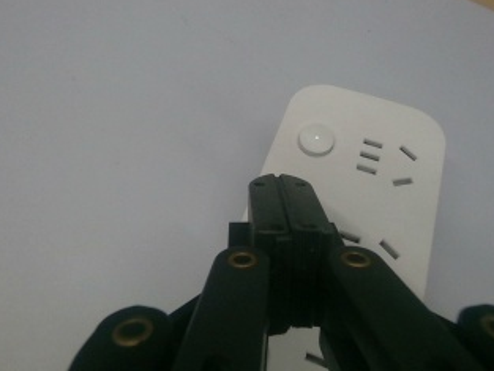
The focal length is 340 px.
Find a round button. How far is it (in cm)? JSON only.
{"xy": [314, 138], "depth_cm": 13.9}
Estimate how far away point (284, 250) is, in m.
0.070
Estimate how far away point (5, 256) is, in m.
0.153
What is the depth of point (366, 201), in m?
0.127
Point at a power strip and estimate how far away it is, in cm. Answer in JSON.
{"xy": [357, 144], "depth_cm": 13.8}
